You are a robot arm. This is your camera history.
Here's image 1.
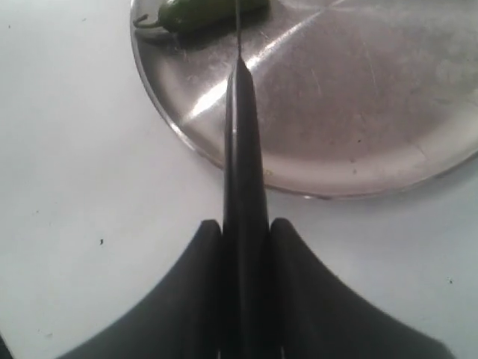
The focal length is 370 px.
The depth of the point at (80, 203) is 9.1 inches.
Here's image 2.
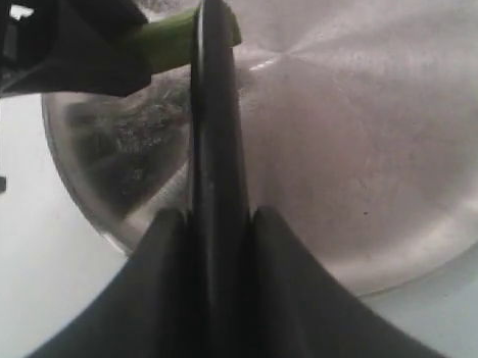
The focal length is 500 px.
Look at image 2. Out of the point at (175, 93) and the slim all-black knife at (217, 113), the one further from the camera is the point at (175, 93).
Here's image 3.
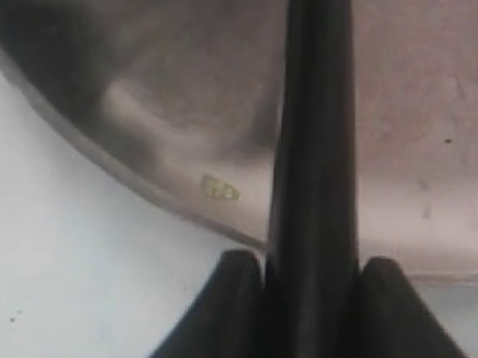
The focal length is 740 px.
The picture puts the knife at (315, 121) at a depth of 4.8 inches.
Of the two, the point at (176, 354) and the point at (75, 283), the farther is the point at (75, 283).
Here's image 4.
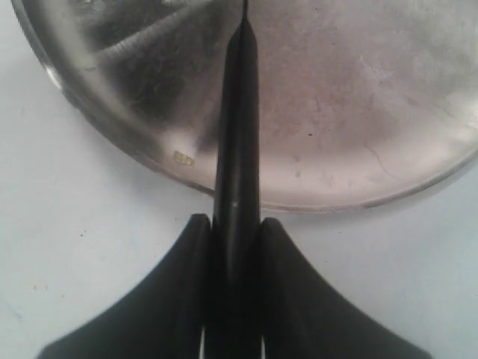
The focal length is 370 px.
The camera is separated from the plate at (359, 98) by 6.9 inches.
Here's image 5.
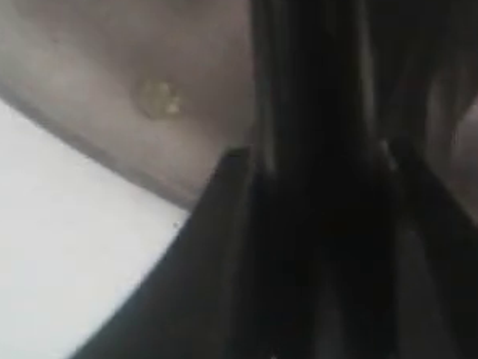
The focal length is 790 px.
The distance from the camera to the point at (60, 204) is 5.8 inches.
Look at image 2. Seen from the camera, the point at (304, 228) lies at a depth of 9.2 inches.
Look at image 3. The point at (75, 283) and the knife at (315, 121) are 3.3 inches apart.
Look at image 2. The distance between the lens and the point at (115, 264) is 9.4 inches.
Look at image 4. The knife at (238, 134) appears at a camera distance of 4.9 inches.
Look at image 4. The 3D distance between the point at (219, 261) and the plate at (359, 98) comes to 4.3 inches.
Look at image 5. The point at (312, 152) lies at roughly 4.0 inches from the camera.
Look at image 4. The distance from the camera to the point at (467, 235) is 6.8 inches.
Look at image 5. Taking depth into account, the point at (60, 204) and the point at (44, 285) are 0.6 inches apart.
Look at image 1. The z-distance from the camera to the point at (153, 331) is 2.5 inches.
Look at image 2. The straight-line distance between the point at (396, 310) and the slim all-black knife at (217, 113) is 5.5 inches.
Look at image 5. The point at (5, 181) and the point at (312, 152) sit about 2.7 inches from each other.
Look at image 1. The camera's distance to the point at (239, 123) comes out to 5.1 inches.
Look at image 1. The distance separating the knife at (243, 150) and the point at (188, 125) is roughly 4.4 inches.
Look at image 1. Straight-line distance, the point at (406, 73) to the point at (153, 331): 8.6 inches.
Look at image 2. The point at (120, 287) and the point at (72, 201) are 7.2 inches apart.
